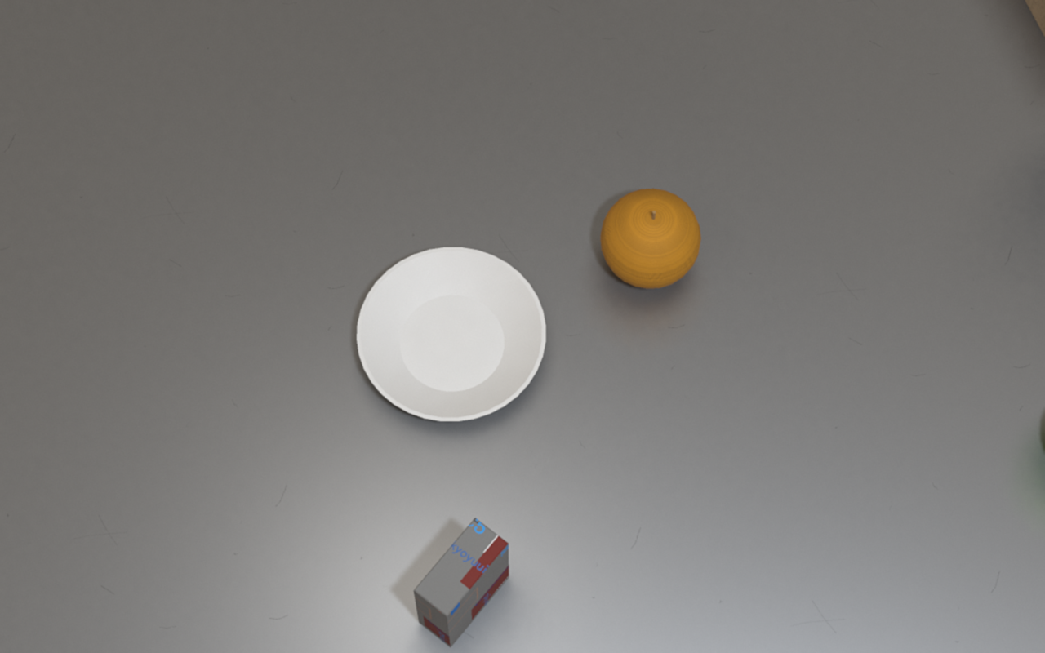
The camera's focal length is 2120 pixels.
Can you tell how far the plate @ <451, 334> is from the camera? Roughly is fine.
=> 5 feet.
How far is the box @ <462, 582> from me, looking through this camera? Roughly is fine.
=> 5 feet.
is the plate @ <451, 334> over 0.25 feet wide
=> Yes.
